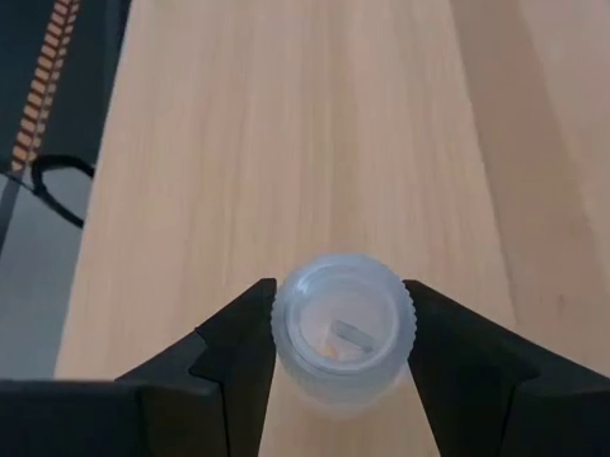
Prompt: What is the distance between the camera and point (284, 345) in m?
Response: About 0.082m from the camera.

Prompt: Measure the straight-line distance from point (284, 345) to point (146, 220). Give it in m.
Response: Around 0.137m.

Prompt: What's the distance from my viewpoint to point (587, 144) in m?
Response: 0.212m from the camera.

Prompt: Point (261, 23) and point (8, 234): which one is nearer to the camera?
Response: That would be point (261, 23).

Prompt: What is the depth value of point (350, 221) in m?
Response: It's about 0.174m away.

